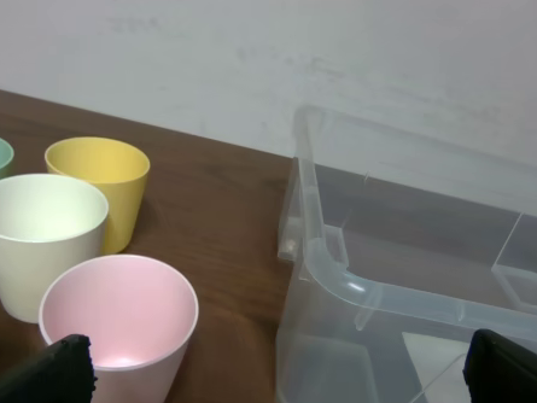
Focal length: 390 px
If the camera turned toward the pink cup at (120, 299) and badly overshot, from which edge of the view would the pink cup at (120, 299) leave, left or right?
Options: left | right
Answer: right
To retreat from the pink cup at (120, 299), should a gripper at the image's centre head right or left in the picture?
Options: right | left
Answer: right
